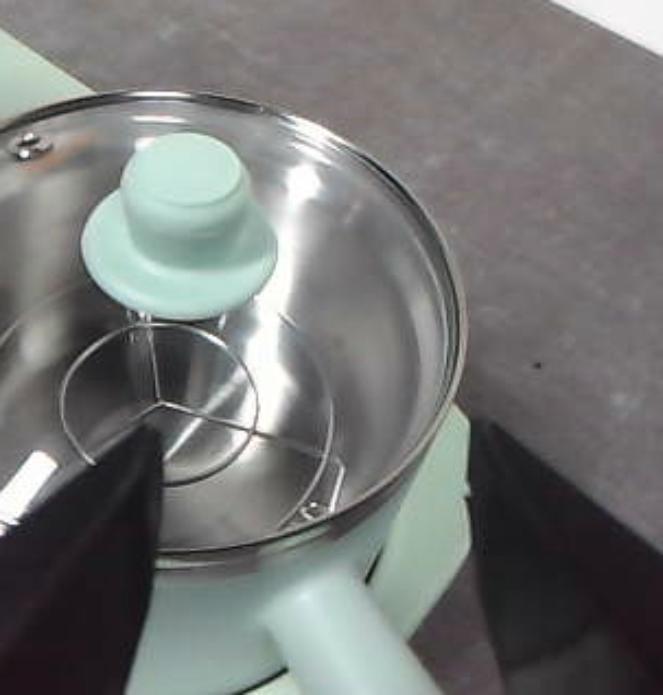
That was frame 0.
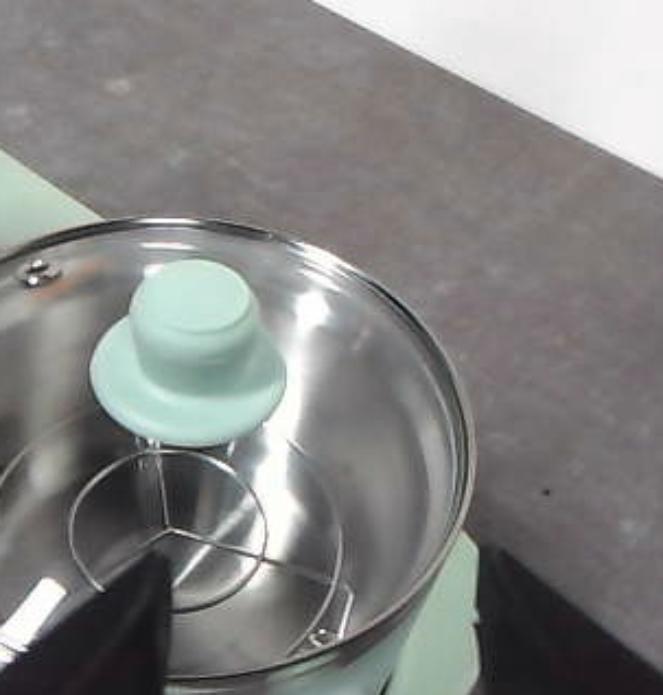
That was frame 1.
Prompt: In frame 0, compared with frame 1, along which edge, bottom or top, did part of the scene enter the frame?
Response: Bottom.

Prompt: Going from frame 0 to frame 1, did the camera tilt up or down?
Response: Up.

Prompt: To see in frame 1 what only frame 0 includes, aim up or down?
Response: Down.

